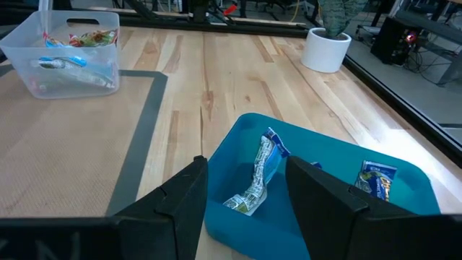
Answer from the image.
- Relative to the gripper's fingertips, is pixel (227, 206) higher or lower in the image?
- lower
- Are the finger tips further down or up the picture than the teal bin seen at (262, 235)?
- up
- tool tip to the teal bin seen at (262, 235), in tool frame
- 1.4 cm to the right, 8.0 cm down and 4.0 cm forward
